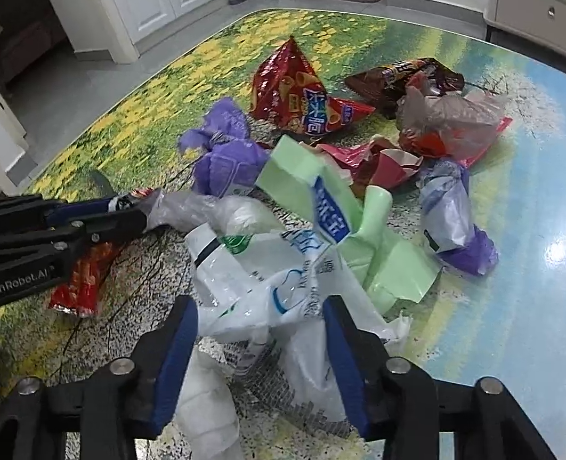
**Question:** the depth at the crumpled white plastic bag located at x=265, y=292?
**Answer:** 12.4 cm

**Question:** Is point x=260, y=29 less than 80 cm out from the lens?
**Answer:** Yes

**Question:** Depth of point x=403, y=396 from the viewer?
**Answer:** 6.8 cm

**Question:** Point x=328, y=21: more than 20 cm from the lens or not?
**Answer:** Yes

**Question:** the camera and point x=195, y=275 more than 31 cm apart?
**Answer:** No

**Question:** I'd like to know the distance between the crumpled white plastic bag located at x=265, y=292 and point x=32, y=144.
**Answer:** 184.6 cm

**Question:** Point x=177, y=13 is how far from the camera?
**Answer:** 169.1 cm

